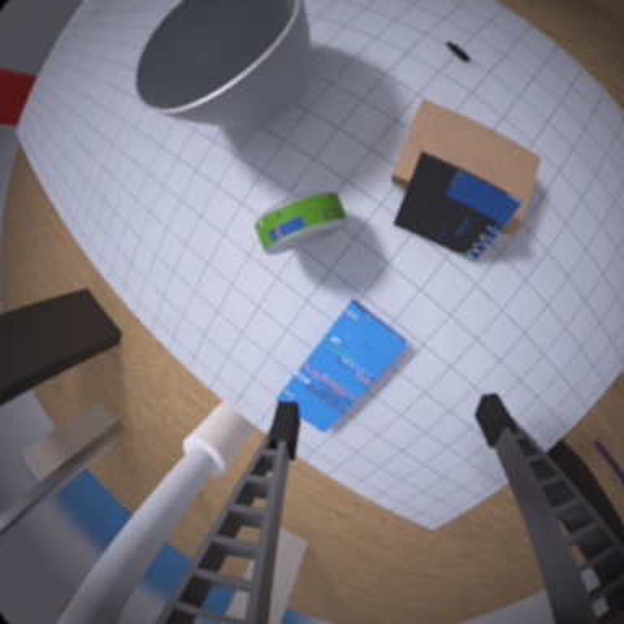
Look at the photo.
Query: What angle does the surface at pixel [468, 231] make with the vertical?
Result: 43 deg
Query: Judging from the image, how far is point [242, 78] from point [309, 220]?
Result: 13.2 cm
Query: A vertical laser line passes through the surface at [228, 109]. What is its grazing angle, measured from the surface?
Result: 8 deg
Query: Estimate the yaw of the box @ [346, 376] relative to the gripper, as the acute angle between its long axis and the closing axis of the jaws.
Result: 54 deg
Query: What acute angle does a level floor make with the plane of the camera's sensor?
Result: 21 deg
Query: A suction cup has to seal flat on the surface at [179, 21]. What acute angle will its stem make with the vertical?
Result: 85 deg
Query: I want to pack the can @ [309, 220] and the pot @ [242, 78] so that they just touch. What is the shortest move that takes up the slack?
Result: 10.3 cm
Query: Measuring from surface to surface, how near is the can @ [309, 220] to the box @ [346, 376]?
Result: 7.3 cm
